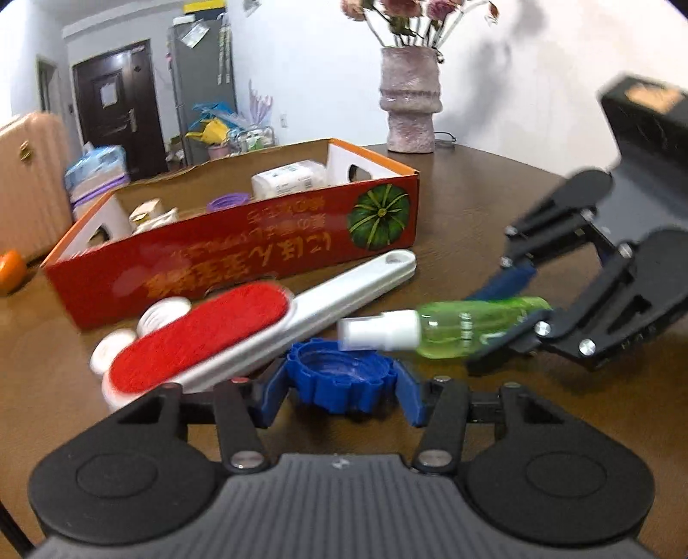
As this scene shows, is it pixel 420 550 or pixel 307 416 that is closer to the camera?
pixel 420 550

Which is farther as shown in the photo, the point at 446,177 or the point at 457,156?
the point at 457,156

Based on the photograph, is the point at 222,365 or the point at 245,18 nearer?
the point at 222,365

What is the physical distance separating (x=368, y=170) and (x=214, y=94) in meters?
2.856

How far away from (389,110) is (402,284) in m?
0.512

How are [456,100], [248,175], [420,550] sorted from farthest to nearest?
1. [456,100]
2. [248,175]
3. [420,550]

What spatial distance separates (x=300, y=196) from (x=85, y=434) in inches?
8.06

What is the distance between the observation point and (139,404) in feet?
0.251

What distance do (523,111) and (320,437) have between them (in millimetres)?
743

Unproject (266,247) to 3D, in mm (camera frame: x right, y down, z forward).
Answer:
(-59, -30, 240)

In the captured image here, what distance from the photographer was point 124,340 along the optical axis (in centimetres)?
19.0

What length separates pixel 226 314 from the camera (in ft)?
0.592

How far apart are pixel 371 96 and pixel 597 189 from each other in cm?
107.4

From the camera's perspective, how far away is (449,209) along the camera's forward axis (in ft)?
1.212

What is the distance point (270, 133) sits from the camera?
189.6cm

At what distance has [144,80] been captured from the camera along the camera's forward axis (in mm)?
3019

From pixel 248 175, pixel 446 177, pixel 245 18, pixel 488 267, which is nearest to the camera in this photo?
pixel 488 267

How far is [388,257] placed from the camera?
9.86 inches

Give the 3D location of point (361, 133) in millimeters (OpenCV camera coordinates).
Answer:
(70, -596, 1154)

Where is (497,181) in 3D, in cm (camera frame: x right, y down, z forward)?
(25.6, -17.6, 47.2)

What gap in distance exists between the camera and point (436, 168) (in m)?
0.528

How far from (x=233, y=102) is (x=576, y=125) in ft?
9.426

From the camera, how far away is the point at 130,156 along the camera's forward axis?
3.447m
